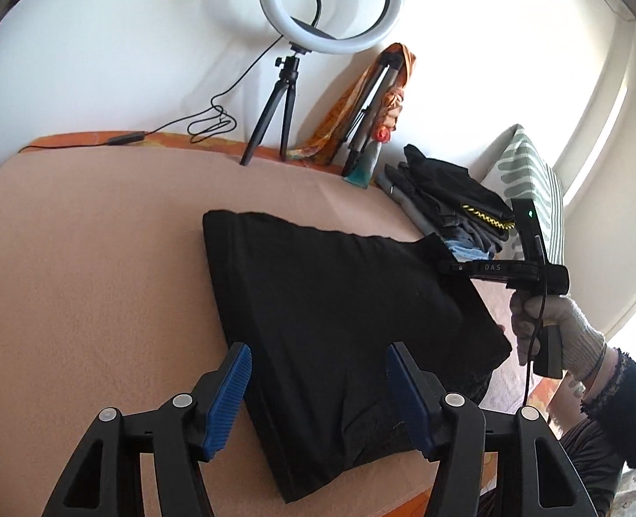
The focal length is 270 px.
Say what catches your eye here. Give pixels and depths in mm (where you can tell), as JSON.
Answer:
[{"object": "black pants", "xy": [324, 327], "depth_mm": 217}, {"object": "bed", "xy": [81, 270]}]

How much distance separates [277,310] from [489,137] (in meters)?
0.875

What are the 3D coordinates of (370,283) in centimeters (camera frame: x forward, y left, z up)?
(27.7, -5.5, -2.6)

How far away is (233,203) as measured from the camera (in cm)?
32.2

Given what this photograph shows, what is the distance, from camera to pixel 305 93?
1.558 feet

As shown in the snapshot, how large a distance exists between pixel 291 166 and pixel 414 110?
14.04 inches

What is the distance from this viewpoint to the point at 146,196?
269 mm

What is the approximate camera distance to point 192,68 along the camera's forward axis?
360 millimetres

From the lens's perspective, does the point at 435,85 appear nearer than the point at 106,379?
No

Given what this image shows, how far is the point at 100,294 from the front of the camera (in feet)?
0.532

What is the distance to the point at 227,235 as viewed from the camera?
0.811 feet

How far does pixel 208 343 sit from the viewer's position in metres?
0.179

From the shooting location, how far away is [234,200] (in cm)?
32.9

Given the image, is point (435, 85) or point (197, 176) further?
point (435, 85)

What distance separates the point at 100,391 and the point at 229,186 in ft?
0.977

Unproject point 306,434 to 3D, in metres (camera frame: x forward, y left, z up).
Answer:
(0.142, 0.008, -0.109)

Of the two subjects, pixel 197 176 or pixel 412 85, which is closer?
pixel 197 176

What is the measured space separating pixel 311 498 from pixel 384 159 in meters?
0.689
